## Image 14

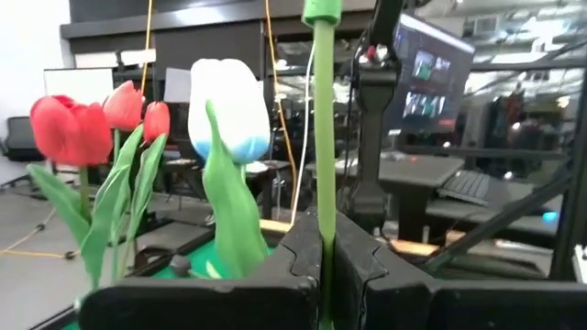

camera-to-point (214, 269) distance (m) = 0.6
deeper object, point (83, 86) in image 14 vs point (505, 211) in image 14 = point (83, 86) in image 14
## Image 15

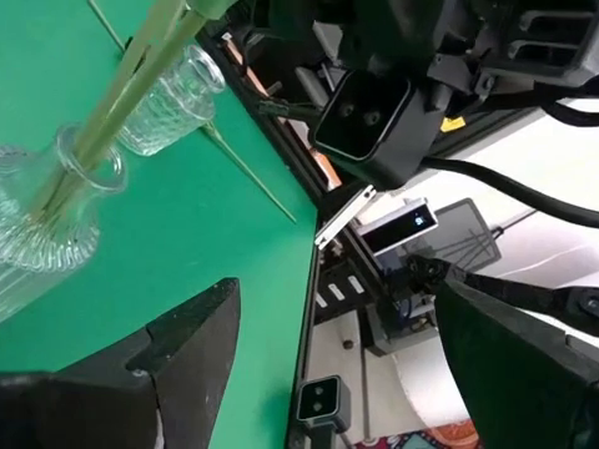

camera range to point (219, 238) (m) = 0.4
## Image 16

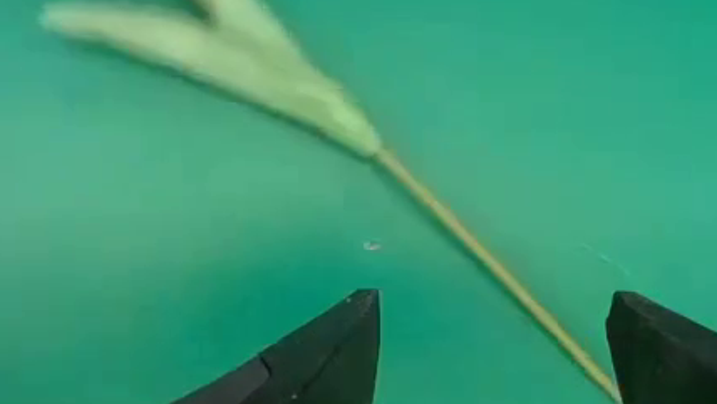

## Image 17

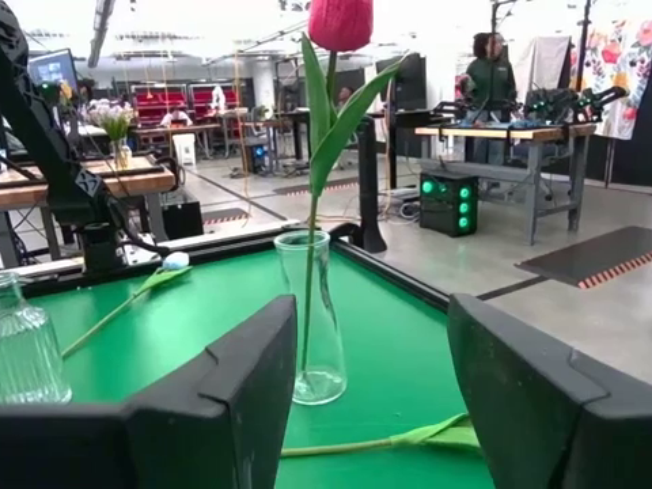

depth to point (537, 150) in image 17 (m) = 3.1
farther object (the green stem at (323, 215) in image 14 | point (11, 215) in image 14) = point (11, 215) in image 14
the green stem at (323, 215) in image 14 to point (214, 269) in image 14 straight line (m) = 0.6
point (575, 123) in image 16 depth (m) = 0.2
